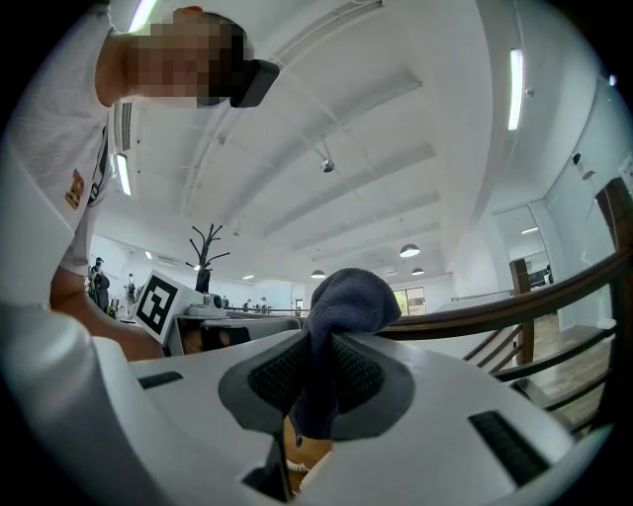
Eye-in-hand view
Q1. Depth of pixel (288, 184) from the viewer?
A1. Relative to the camera, pixel (288, 184) sits at a depth of 3.90m.

Q2. depth of pixel (306, 133)
A2. Measured from the camera, pixel (306, 133) is 2.53m away.

Q3. Please identify which of pixel (304, 292) and pixel (324, 216) is nearest the camera.
A3. Between pixel (304, 292) and pixel (324, 216), the one more in the foreground is pixel (324, 216).

